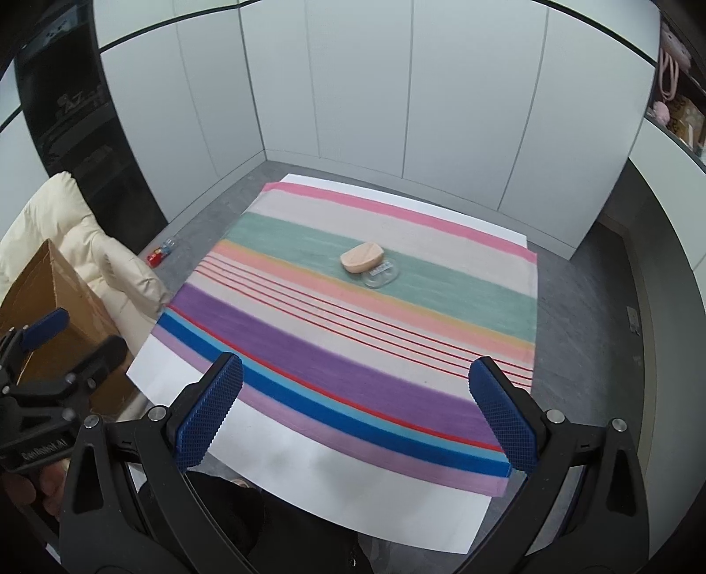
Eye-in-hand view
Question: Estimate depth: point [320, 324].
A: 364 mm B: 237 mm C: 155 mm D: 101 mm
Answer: A: 364 mm

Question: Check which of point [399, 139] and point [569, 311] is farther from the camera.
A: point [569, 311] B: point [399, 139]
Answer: B: point [399, 139]

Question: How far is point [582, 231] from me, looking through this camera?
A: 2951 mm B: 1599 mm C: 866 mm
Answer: C: 866 mm

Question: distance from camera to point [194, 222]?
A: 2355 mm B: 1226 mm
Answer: B: 1226 mm

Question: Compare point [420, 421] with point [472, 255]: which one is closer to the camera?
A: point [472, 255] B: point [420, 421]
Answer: B: point [420, 421]

